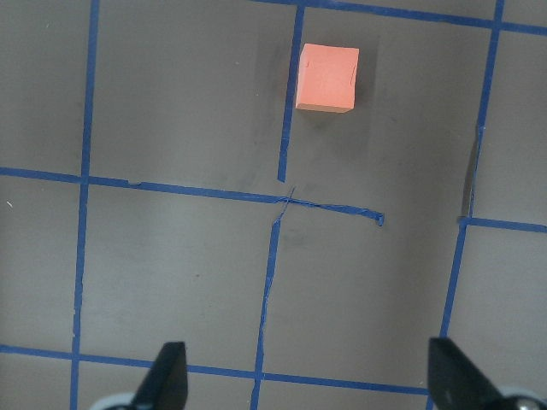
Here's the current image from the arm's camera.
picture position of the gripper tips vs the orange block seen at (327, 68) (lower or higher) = lower
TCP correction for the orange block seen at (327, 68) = right by 43mm / up by 173mm
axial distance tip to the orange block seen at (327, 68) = 285mm
